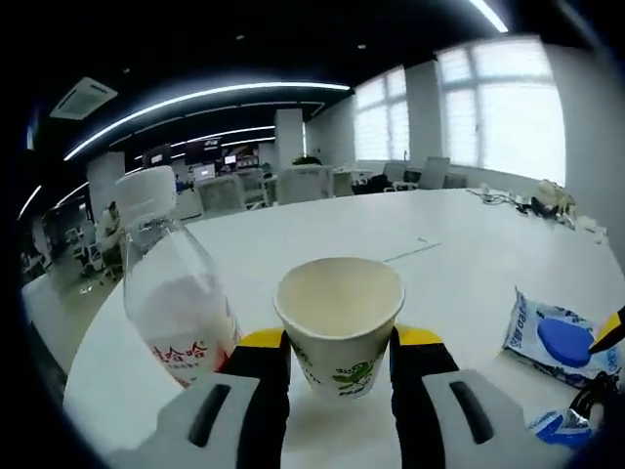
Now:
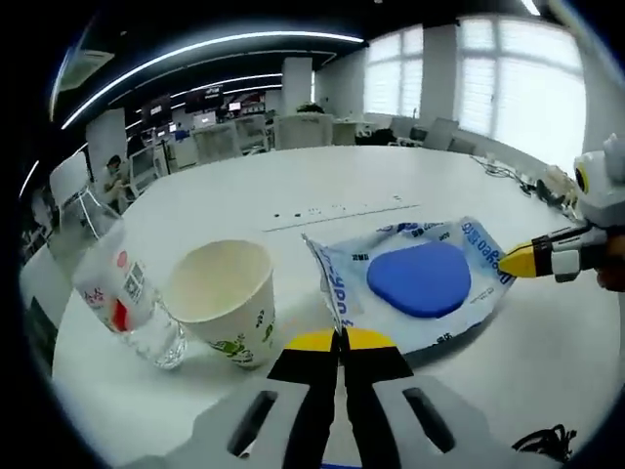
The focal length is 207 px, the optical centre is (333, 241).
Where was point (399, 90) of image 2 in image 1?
[388, 134]
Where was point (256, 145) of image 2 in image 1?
[256, 199]
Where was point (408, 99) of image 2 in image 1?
[397, 142]
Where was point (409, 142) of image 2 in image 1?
[404, 185]
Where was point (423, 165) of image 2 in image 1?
[429, 206]
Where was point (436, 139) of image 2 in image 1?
[430, 178]
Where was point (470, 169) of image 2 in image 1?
[468, 202]
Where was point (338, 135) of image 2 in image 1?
[336, 186]
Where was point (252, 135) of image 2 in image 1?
[250, 189]
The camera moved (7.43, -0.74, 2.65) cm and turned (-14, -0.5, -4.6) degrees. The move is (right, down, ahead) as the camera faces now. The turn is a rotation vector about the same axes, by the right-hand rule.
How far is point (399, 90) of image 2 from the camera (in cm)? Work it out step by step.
Match in image 1: (388, 134)
Lens distortion: too large to triangulate
Depth by eye ≈ 270.8 cm
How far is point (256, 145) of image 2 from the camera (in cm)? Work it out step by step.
Match in image 1: (256, 199)
Lens distortion: too large to triangulate
Depth by eye ≈ 247.9 cm
